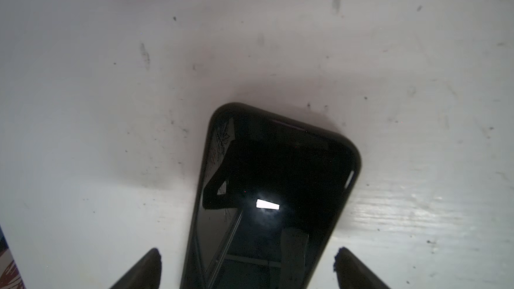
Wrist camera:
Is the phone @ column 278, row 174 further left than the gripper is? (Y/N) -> N.
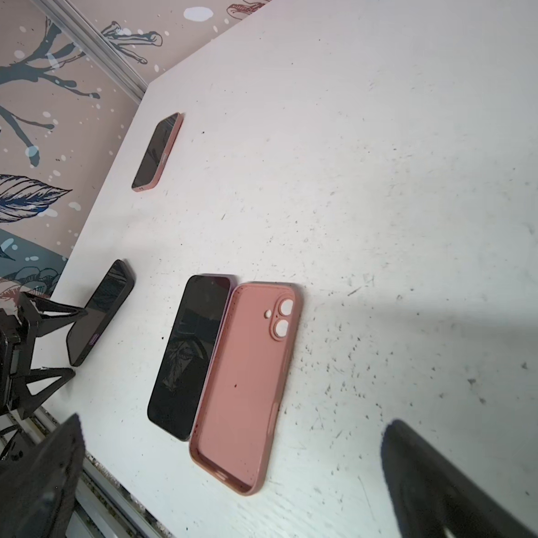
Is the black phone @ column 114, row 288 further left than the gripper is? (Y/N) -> Y.
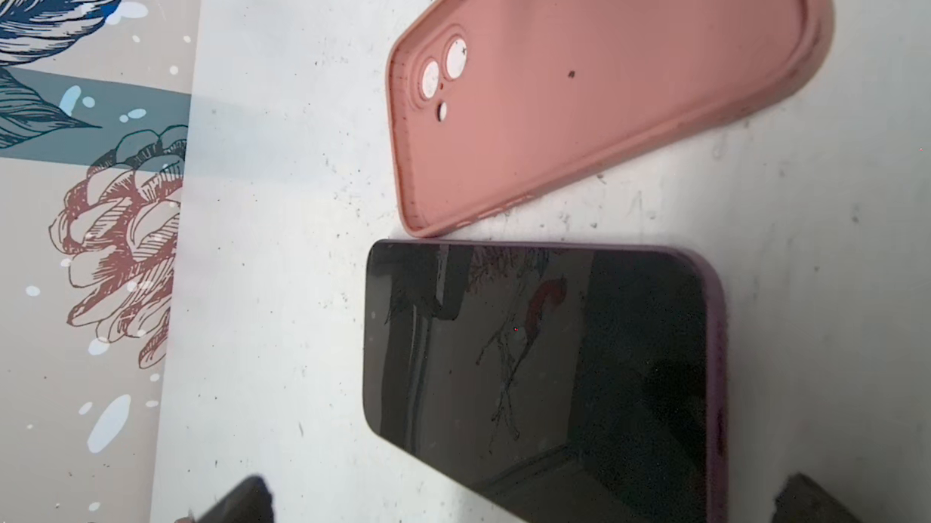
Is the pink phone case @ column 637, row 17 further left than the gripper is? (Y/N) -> N.
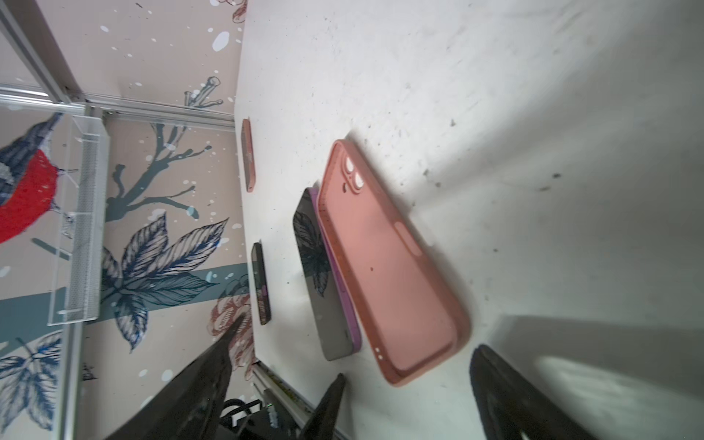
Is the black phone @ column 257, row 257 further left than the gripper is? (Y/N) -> Y.
